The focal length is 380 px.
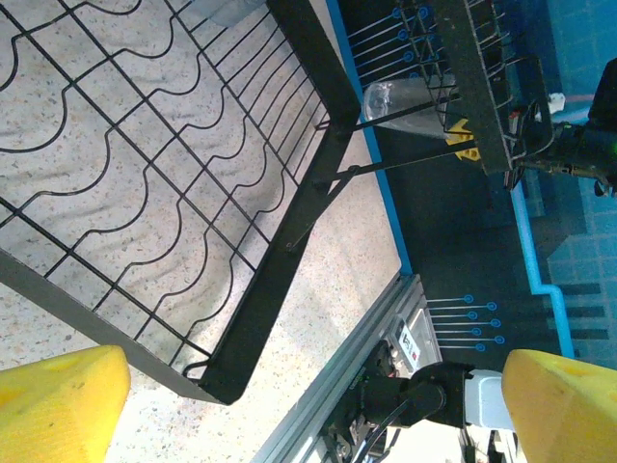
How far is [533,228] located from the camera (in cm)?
63.3

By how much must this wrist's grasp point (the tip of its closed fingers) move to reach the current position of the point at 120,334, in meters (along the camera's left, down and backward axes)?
(0.107, 0.024, -0.116)

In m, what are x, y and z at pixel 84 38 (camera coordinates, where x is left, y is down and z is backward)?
(0.170, -0.146, -0.281)

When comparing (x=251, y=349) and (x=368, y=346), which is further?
(x=368, y=346)

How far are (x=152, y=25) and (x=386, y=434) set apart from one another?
57.4cm

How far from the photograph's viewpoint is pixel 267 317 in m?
0.312

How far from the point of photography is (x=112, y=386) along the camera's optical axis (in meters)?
0.088

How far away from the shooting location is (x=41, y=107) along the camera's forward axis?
0.251 meters

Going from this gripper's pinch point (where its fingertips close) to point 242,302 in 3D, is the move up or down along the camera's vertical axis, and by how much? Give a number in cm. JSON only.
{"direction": "down", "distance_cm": 2.9}

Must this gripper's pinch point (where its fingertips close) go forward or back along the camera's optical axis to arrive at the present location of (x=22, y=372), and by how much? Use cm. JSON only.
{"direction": "back", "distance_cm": 1.8}

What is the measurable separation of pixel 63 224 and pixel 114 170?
5.7 cm

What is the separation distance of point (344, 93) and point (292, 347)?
1.098 ft

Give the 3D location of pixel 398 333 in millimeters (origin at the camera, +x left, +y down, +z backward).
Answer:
(-151, 171, -628)

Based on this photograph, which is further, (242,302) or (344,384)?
(344,384)

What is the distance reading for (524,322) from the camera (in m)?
0.691

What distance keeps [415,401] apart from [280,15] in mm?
490

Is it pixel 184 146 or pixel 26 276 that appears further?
pixel 184 146

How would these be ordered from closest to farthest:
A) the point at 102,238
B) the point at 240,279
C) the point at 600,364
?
the point at 102,238
the point at 240,279
the point at 600,364

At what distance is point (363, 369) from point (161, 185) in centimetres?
38.1

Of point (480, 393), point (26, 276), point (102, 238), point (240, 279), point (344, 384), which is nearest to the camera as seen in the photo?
point (26, 276)

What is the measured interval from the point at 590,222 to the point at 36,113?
718 mm

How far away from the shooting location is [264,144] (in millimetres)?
427

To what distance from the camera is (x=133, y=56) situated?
313 mm

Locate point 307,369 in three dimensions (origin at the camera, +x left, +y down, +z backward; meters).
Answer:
(0.002, 0.162, -0.438)

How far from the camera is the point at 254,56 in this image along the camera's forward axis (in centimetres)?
43.8

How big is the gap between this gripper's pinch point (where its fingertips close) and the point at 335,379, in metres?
0.423

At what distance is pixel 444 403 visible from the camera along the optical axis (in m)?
0.431
